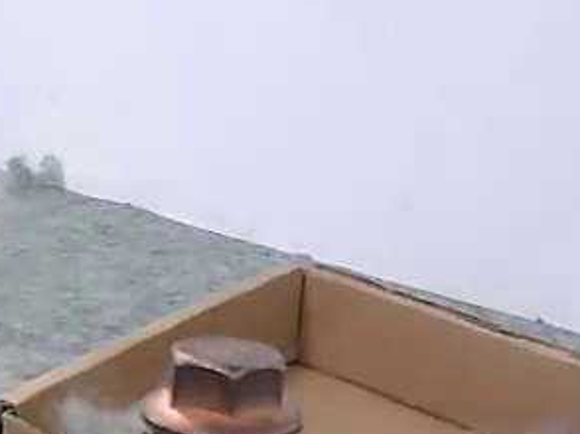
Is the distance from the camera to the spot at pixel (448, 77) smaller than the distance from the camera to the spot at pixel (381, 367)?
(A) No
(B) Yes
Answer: (A)
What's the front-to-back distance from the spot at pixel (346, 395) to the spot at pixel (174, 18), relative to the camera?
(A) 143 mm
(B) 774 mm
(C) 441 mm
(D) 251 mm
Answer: (A)
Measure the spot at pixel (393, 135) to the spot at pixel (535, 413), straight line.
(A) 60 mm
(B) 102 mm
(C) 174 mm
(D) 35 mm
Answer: (C)
